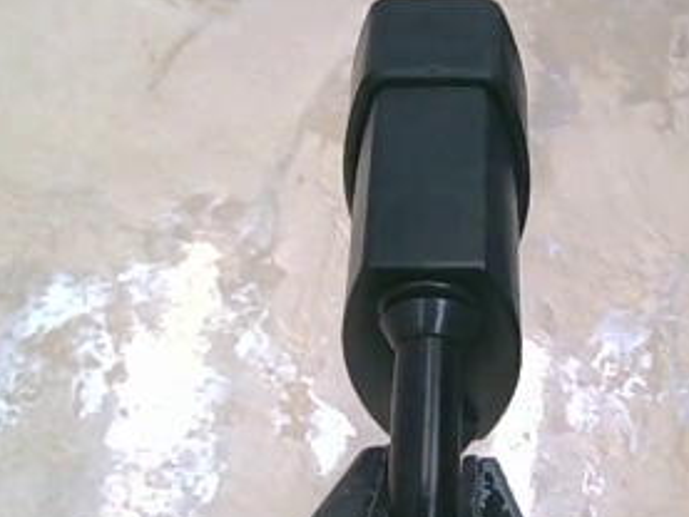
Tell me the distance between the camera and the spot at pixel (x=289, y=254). 0.362 meters.
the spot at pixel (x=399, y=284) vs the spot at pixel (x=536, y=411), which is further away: The spot at pixel (x=536, y=411).
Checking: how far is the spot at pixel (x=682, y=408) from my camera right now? 0.354 meters.
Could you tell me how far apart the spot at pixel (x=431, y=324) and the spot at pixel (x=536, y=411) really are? 0.235 meters.
